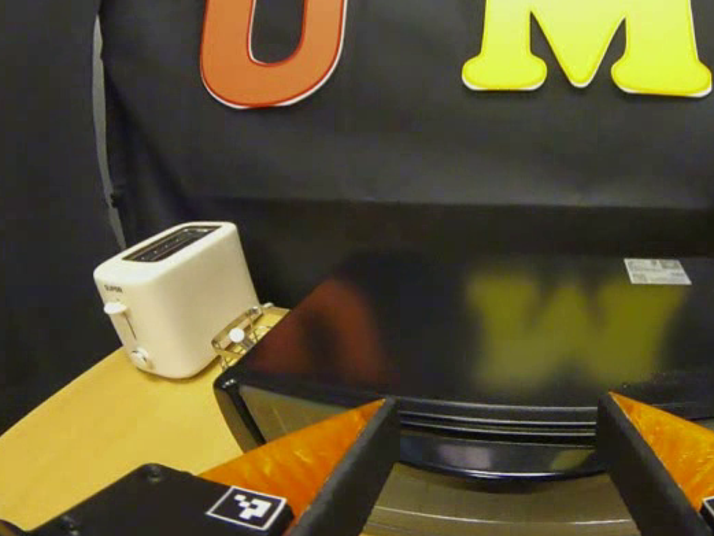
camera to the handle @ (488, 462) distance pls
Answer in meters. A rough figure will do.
Roughly 0.15 m
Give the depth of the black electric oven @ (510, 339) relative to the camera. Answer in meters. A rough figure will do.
Roughly 0.21 m
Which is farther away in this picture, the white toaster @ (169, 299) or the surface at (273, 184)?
The surface at (273, 184)
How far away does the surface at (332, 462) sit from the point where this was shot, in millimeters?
Roughly 112 mm
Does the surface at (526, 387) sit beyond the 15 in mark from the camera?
No
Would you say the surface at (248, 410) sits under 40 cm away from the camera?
Yes
